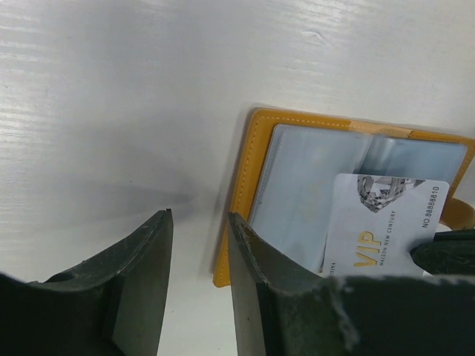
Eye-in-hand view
(1) Would a small leftward shift of the gripper, as seen by the wrist camera, take it away from or toward the silvery VIP card @ (x=386, y=211)?
Solution: Away from.
(2) Does moving the silvery VIP card @ (x=386, y=211) to the image centre require decreasing its x-coordinate?
Solution: Yes.
(3) If this photo were rotated 180 degrees, would the tan-orange card holder @ (x=459, y=218) end up right of centre?
Solution: No.
